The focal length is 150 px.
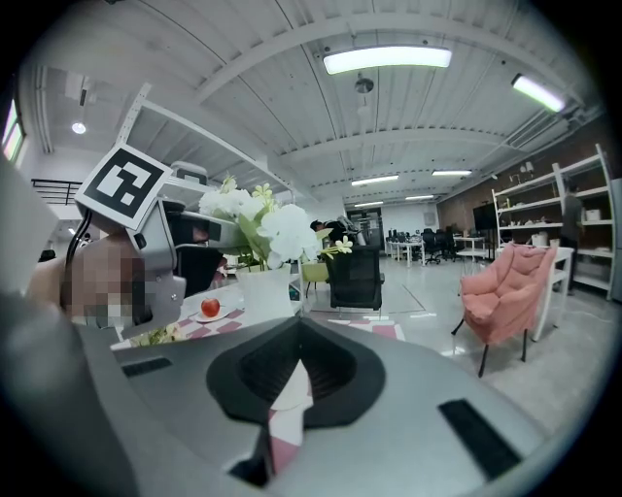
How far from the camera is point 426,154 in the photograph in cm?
253.9

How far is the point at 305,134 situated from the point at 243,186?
1.485 meters

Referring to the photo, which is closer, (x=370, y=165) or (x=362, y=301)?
(x=362, y=301)

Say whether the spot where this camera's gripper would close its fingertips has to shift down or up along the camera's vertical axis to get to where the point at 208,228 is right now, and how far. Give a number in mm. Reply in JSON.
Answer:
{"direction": "up", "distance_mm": 73}

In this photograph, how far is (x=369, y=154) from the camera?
2.802 meters

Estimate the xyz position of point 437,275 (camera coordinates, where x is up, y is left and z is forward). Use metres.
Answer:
(-0.661, -3.246, 2.753)

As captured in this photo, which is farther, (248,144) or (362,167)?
(362,167)

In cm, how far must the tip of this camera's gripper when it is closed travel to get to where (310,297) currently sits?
289.4

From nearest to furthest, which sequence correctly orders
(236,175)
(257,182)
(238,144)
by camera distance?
1. (236,175)
2. (257,182)
3. (238,144)

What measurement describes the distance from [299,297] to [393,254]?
4.349 metres

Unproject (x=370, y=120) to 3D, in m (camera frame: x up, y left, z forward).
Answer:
(2.056, -1.106, 1.805)

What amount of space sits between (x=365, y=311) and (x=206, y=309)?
211.5 cm

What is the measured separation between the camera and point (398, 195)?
15.088 ft

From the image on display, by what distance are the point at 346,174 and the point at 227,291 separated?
404.8 centimetres

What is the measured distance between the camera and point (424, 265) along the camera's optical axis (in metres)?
3.822

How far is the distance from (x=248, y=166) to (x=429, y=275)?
4.231 m

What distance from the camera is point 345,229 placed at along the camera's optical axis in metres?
2.390

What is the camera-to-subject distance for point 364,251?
114.7cm

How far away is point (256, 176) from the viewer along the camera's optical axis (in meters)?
1.533

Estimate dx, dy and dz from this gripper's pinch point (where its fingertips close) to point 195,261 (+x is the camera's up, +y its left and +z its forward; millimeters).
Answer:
(36, 124, 51)

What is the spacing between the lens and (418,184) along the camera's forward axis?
4282mm

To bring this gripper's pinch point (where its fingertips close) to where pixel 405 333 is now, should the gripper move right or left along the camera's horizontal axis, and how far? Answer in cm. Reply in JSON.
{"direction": "right", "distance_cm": 114.1}

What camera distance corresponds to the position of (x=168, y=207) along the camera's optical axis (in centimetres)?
9.9

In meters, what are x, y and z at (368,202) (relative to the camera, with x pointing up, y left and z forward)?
(1.648, -2.408, 4.929)

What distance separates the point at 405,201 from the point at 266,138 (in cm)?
512.5

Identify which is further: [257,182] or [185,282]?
[257,182]

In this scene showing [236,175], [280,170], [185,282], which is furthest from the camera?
[280,170]
